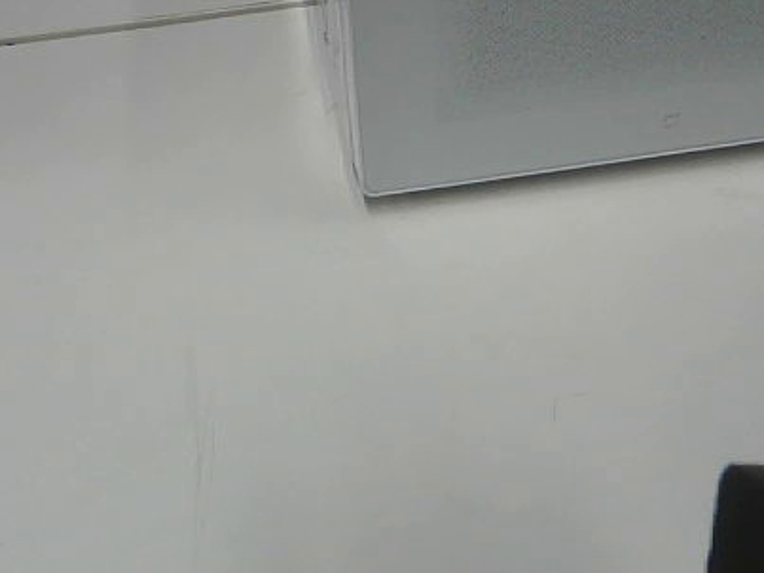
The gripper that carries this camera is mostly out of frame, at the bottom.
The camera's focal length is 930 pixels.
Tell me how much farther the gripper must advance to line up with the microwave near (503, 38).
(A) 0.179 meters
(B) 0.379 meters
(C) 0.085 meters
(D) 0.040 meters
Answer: (B) 0.379 meters
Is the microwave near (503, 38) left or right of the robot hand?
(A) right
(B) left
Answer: (A) right
